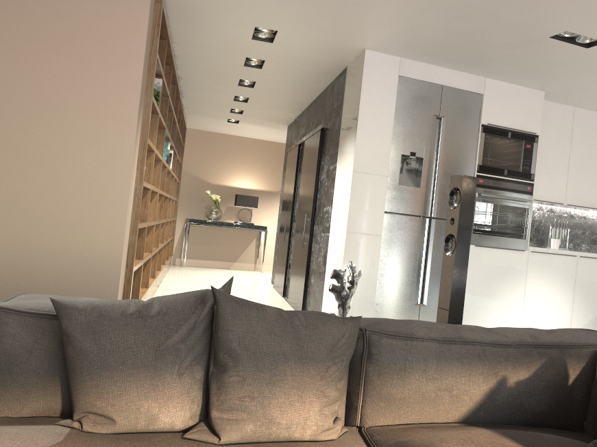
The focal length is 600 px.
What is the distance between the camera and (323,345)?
1696 millimetres

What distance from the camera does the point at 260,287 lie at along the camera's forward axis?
28.9 feet

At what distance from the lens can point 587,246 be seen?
6.54m

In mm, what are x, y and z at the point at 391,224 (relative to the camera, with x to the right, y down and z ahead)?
(797, 6, 5138)

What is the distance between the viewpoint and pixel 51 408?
5.65 feet

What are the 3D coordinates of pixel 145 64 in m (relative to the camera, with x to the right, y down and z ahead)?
(-1.02, -1.07, 4.17)

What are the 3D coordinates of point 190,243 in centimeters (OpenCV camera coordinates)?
(-195, 36, 1128)

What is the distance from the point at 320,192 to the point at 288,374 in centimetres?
476

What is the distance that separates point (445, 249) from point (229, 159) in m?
9.15

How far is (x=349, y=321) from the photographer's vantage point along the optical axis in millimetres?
1811

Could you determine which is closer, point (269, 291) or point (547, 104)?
point (547, 104)

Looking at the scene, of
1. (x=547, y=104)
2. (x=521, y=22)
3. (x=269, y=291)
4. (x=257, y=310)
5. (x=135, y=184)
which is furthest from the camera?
(x=269, y=291)

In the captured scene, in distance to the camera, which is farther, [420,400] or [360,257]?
[360,257]

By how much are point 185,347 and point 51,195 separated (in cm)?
273

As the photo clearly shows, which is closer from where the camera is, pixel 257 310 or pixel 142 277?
pixel 257 310

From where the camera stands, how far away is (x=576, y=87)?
531cm

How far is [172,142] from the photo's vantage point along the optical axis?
7515mm

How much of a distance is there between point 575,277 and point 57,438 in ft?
17.8

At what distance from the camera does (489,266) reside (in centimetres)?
545

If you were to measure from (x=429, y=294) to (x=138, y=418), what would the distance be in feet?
13.2

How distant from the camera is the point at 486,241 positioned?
5.44m

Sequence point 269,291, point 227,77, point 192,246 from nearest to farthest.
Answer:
point 227,77, point 269,291, point 192,246

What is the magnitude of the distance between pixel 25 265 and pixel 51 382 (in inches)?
98.2
